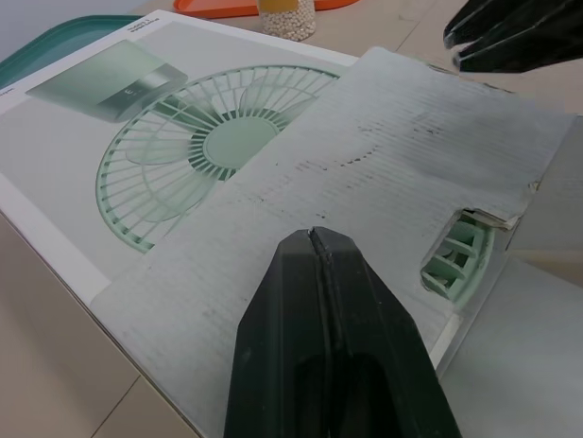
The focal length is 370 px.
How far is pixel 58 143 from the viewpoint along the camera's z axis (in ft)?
0.499

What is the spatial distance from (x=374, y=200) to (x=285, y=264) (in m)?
0.046

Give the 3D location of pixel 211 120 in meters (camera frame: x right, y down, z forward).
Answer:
(-0.034, -0.042, 0.157)

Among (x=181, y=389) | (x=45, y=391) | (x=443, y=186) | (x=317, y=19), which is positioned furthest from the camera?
(x=317, y=19)

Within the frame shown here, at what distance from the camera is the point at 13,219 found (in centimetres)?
12.7

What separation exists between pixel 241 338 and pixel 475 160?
0.094 metres

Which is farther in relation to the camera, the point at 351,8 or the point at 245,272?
the point at 351,8

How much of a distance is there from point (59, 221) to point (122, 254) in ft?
0.102

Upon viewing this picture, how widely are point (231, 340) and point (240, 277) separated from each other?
0.018 m

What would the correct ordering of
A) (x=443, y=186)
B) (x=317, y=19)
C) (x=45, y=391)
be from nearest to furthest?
1. (x=443, y=186)
2. (x=45, y=391)
3. (x=317, y=19)

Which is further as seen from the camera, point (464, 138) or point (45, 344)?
point (45, 344)

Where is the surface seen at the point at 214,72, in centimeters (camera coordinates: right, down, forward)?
(-3.7, -7.0, 17.7)

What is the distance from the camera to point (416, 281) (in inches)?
3.86

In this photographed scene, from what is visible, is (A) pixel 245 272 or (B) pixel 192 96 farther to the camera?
(B) pixel 192 96

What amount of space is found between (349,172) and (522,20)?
63 millimetres

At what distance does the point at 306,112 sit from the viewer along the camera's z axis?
151 millimetres

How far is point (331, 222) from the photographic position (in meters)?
0.113

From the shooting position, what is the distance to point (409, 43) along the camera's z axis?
0.306 metres

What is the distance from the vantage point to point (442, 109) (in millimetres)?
138

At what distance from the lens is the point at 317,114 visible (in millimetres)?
147

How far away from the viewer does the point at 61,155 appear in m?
0.146

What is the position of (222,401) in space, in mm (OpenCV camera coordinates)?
(-15, 40, 82)
